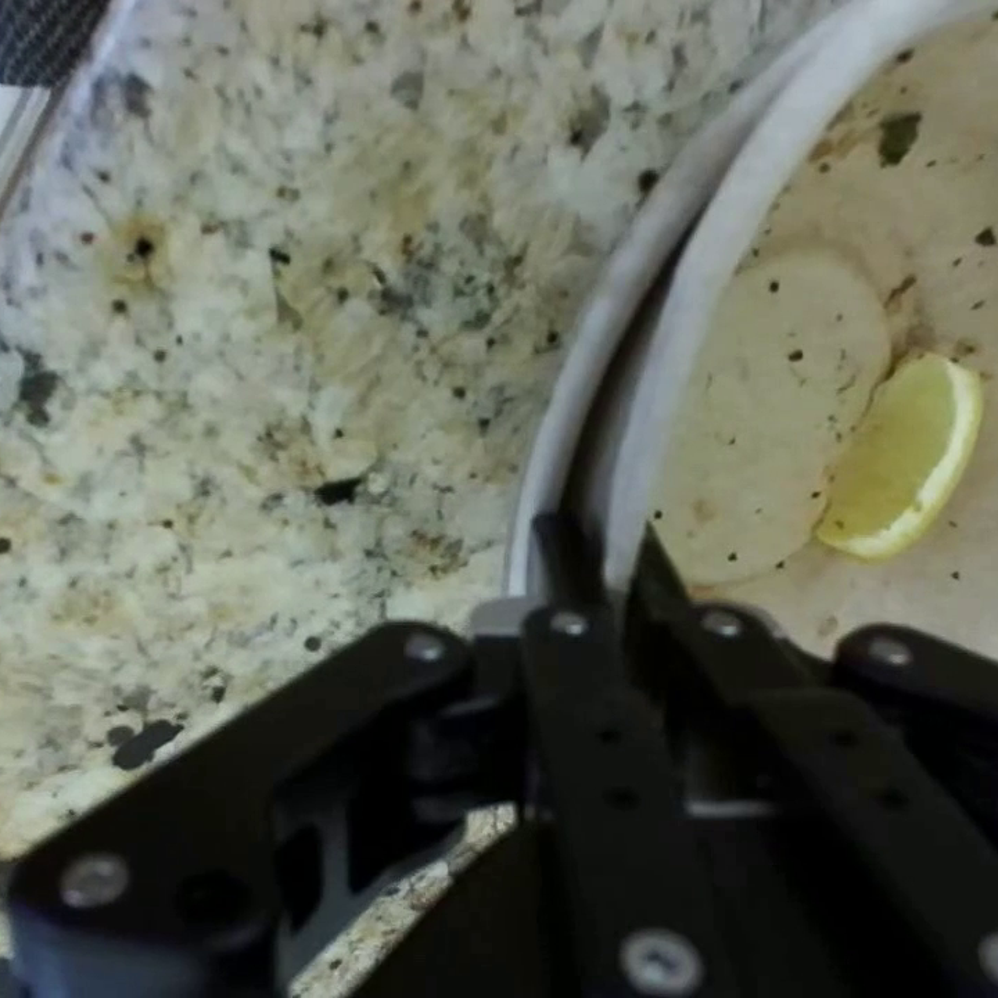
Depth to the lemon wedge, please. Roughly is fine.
~0.26 m
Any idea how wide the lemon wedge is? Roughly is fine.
~0.03 m
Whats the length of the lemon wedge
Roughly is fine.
~0.05 m
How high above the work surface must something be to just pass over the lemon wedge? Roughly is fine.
~0.03 m
